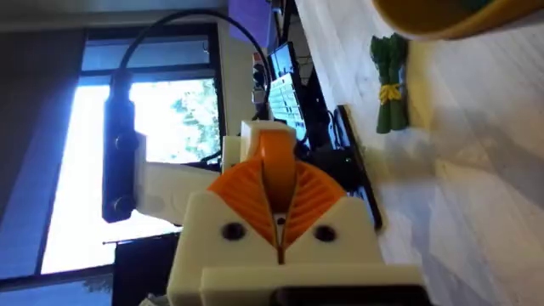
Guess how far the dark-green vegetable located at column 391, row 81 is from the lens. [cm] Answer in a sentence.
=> Along the camera's viewing axis, the dark-green vegetable located at column 391, row 81 is 31.3 centimetres out.
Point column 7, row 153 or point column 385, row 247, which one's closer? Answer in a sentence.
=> Looking at point column 385, row 247 and point column 7, row 153, the camera sits closer to point column 385, row 247.
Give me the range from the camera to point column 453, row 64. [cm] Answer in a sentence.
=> Point column 453, row 64 appears at a camera distance of 24.5 centimetres.
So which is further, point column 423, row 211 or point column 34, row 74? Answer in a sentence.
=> Of the two, point column 423, row 211 and point column 34, row 74, the farther is point column 34, row 74.
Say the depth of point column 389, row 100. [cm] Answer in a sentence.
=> By my estimate, point column 389, row 100 is 31.5 centimetres from the camera.
